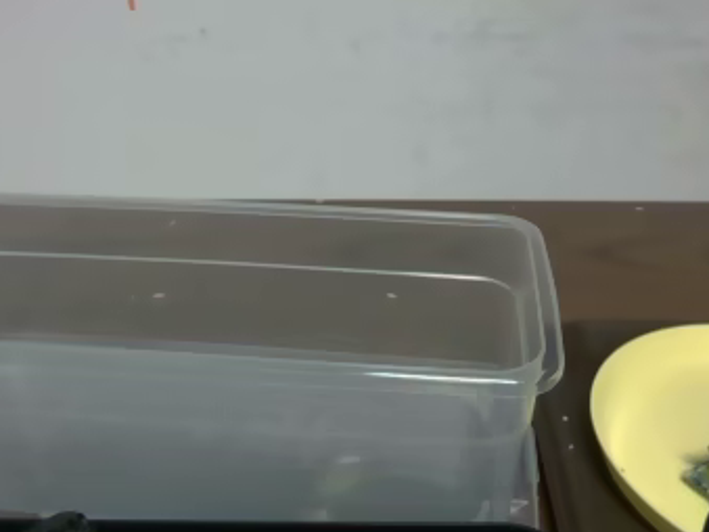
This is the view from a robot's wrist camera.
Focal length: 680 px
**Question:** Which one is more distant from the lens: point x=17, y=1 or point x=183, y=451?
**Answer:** point x=17, y=1

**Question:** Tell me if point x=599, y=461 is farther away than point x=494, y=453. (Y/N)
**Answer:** Y

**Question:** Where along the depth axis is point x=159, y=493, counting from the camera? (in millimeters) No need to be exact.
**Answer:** 290

